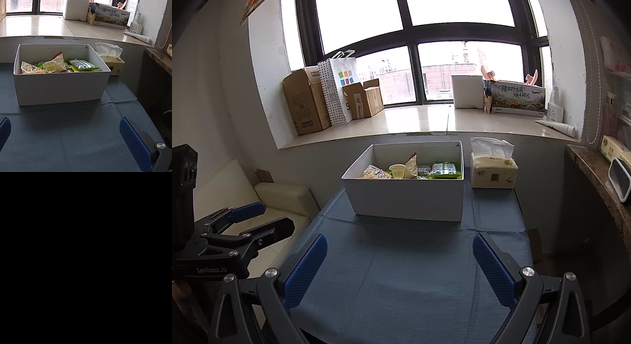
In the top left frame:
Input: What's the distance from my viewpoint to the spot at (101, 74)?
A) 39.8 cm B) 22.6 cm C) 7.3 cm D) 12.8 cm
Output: A
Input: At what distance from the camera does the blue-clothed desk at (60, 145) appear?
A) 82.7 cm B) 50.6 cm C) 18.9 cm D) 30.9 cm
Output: D
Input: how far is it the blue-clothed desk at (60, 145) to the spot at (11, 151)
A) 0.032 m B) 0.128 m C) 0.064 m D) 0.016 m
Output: B
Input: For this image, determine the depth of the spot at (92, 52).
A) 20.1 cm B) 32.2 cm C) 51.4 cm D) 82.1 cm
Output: C
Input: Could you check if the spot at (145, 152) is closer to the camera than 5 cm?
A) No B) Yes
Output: A
